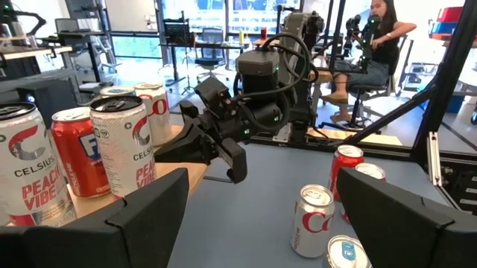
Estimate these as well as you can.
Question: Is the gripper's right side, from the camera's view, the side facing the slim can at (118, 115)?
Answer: No

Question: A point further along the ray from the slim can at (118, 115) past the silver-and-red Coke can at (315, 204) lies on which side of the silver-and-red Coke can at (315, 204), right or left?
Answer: Right

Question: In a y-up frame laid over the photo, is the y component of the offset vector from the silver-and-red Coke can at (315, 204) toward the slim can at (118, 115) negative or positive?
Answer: Positive

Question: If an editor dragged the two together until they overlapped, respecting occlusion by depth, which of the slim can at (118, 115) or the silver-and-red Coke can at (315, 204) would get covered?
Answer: The silver-and-red Coke can

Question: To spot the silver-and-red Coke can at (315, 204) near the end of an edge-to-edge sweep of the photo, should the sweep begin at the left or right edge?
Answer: Left

